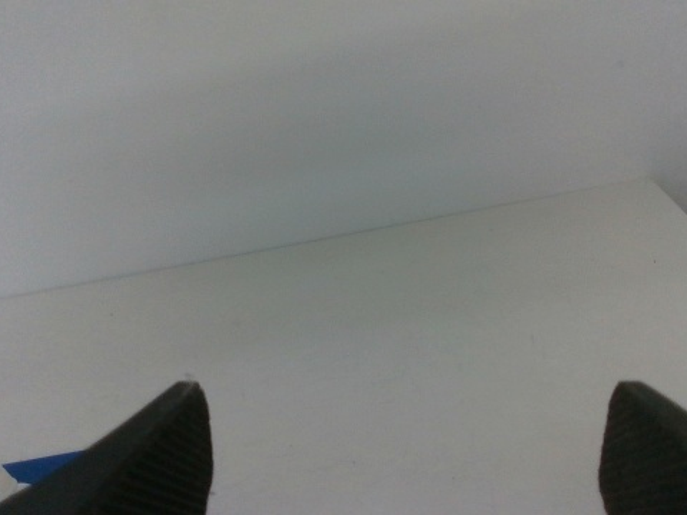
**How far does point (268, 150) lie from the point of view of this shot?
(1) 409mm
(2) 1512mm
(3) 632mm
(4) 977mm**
(3)

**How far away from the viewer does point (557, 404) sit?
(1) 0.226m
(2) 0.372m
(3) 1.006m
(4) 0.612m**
(2)

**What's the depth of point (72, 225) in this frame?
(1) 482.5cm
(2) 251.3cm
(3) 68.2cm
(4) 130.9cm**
(3)

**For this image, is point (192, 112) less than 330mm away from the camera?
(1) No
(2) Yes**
(1)

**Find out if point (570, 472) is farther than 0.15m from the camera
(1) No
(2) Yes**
(2)

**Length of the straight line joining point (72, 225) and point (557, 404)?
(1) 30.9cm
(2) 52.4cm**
(2)

